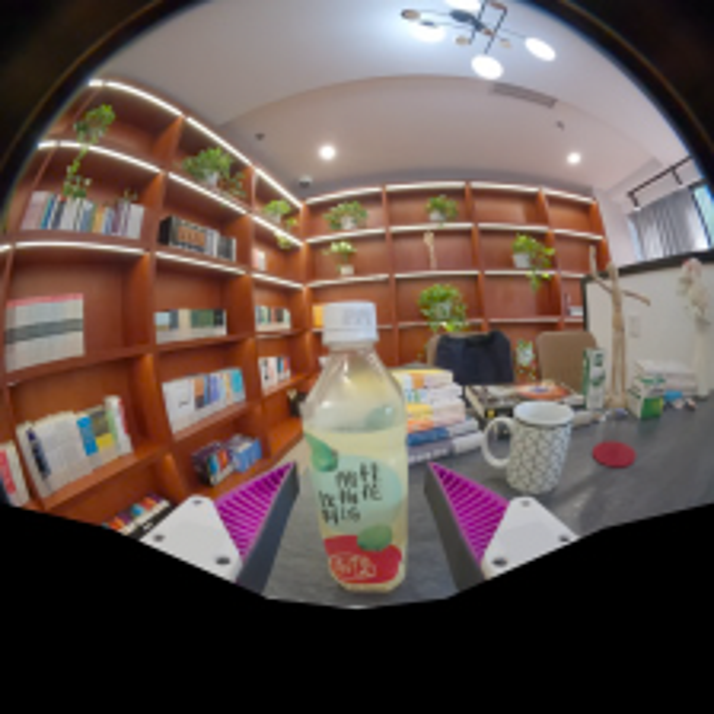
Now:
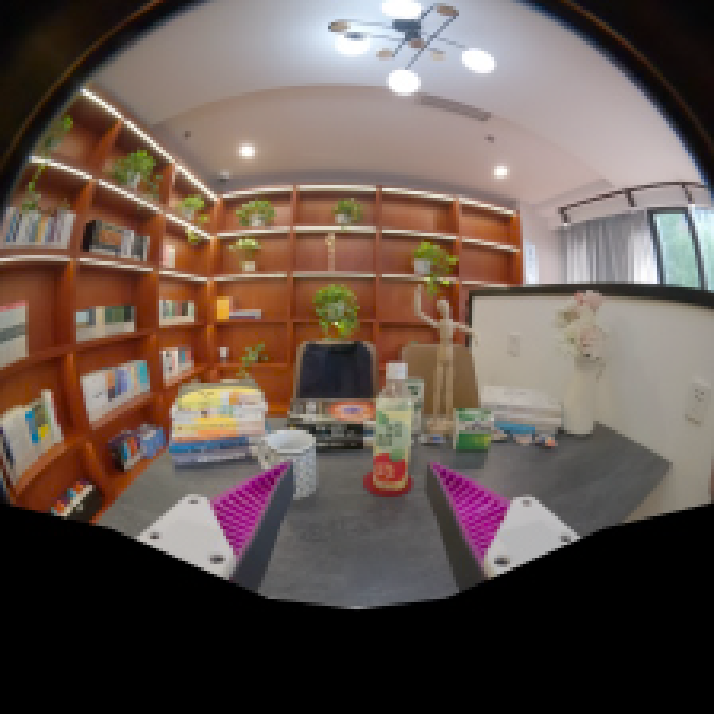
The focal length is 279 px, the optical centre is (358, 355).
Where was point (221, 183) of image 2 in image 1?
[304, 188]
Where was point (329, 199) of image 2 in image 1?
[419, 198]
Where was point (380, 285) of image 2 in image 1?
[484, 282]
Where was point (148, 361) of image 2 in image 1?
[243, 369]
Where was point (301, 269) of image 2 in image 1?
[401, 270]
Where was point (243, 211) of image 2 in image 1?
[333, 215]
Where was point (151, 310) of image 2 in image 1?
[245, 315]
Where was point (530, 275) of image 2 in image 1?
[617, 264]
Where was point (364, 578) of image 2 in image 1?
out of view
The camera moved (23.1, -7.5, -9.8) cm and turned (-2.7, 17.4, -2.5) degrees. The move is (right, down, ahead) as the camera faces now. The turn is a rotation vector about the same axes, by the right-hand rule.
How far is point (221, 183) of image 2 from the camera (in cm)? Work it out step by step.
Match in image 1: (304, 188)
Lens distortion: too large to triangulate
Depth ≈ 223.0 cm
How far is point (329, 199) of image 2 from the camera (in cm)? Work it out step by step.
Match in image 1: (419, 198)
Lens distortion: too large to triangulate
Depth ≈ 249.1 cm
